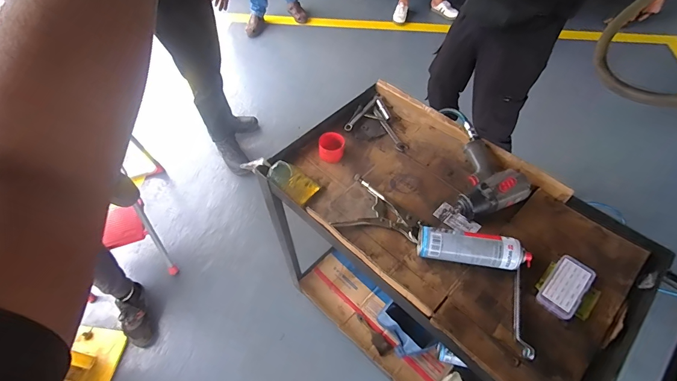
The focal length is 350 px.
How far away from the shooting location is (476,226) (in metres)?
0.80

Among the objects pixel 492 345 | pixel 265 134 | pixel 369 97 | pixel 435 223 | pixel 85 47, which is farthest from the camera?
pixel 265 134

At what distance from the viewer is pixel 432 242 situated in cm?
71.3

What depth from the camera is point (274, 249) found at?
166.7cm

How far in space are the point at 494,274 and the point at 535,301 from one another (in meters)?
0.09

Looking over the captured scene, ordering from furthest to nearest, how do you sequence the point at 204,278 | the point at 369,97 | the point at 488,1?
the point at 204,278
the point at 488,1
the point at 369,97

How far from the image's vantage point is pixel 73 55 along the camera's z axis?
0.23 m

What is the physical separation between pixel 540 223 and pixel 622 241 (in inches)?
6.55

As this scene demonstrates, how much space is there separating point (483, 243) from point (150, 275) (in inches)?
58.88

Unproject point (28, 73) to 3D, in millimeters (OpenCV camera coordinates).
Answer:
(-185, -70, 210)

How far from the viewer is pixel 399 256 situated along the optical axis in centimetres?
76.2

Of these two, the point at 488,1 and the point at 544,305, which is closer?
the point at 544,305

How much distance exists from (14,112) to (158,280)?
63.07 inches

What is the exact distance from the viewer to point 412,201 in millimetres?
845

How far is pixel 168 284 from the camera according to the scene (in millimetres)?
1597

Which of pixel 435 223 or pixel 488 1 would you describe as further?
pixel 488 1

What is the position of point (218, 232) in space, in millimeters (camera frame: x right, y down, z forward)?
(-600, 210, 1765)

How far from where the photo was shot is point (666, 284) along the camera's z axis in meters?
0.74

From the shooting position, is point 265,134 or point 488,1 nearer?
point 488,1

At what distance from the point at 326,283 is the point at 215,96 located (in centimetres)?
105.0

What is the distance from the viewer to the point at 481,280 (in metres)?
0.72

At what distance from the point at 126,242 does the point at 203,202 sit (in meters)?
0.46

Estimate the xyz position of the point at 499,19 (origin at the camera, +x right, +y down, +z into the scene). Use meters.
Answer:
(0.535, -0.569, 1.171)
